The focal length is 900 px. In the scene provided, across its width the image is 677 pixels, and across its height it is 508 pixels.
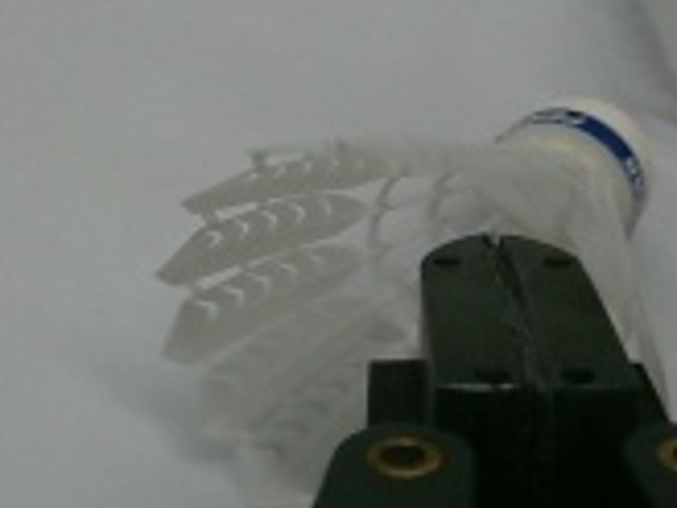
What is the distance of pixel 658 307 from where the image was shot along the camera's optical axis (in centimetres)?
14.8

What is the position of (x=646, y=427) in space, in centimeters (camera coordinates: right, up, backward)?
(2.6, -1.5, -7.4)

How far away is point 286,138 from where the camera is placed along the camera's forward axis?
0.160 metres

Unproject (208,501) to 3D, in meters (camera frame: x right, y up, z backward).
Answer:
(-0.017, -0.033, -0.123)

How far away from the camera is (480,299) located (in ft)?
0.299

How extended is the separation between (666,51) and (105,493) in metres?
0.131

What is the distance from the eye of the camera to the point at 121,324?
13.6 centimetres

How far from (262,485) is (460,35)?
10.5 centimetres

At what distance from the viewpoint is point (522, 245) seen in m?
0.104

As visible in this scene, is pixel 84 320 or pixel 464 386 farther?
pixel 84 320

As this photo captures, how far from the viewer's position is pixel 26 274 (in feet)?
0.459

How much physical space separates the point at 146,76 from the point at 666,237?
98 millimetres

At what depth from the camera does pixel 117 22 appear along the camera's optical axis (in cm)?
17.1

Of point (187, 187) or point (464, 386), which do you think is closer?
point (464, 386)

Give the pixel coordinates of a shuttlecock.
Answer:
(410, 245)

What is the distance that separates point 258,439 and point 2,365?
0.045 meters

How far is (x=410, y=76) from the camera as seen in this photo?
6.75 inches

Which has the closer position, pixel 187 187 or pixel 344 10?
pixel 187 187
